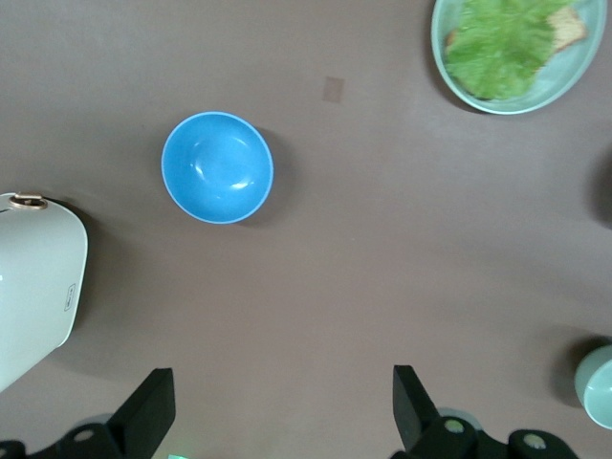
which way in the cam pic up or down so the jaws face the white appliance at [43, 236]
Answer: Up.
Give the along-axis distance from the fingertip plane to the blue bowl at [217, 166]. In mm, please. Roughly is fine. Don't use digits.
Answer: Three hundred forty-one millimetres.
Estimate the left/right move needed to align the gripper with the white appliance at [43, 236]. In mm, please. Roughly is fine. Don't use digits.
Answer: Left: three hundred ten millimetres.
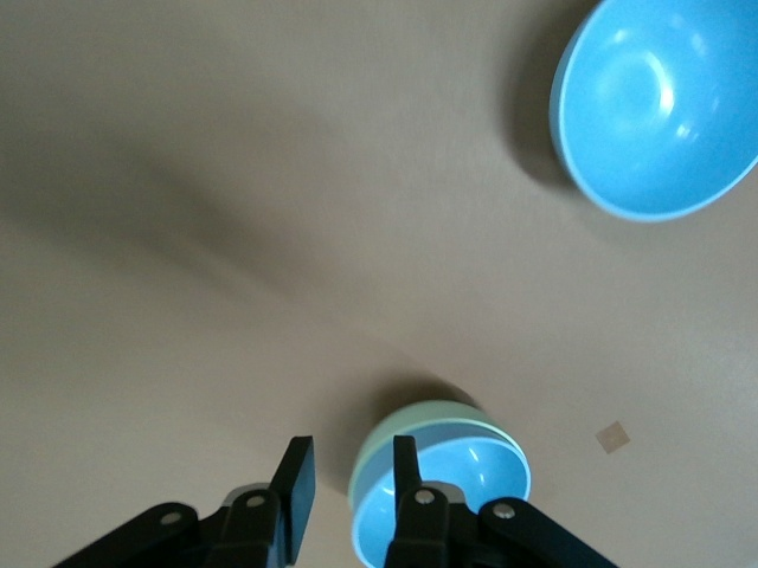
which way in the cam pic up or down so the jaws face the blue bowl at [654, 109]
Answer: Up.
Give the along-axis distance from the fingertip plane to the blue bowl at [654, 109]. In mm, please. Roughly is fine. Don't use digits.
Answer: One hundred thirty-five millimetres.
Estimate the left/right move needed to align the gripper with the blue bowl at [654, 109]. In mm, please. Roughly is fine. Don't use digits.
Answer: Right: one hundred eighty millimetres.
